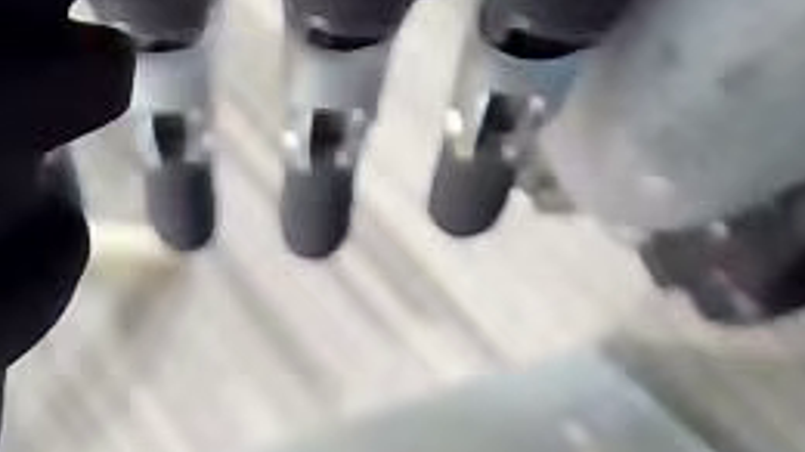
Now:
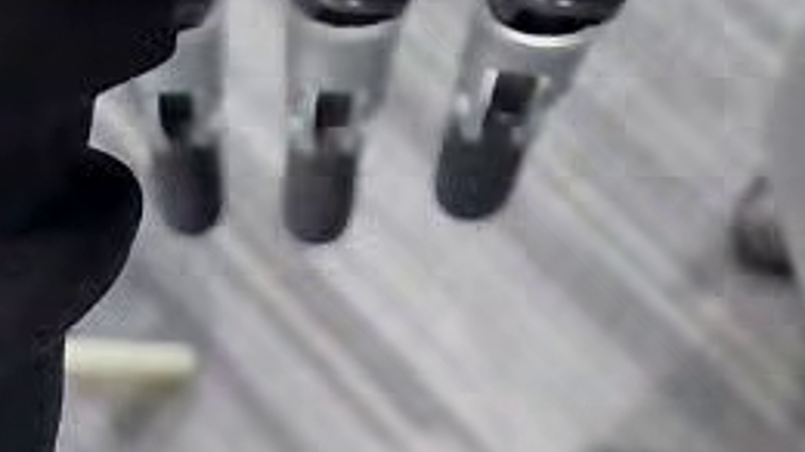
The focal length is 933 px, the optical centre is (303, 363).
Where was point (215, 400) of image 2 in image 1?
[211, 290]
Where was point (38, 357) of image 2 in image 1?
on the gripper
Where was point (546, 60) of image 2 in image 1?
on the gripper
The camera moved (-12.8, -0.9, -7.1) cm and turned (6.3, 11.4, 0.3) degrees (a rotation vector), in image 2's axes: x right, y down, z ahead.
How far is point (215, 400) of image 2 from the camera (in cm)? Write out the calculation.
Match in image 1: (211, 290)
Lens distortion: small
With the camera's turn undone = (211, 290) rotated by (-6.3, -11.4, -0.3) degrees = (17, 393)
Disparity in x = 17 - 215 = -198 px
Pixels from centre = 17 - 303 = -286 px
Depth = (focal length × move right - pixels from centre × move ahead) / disparity = (933 × (-12.8) - (-286) × (-7.1)) / (-198) = (-11942.4 - 2030.6) / (-198) = -13973 / (-198) = 70.6 cm
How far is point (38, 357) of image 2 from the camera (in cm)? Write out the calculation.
Match in image 1: it moves with the camera, so can't triangulate
Depth by eye ≈ 6.2 cm
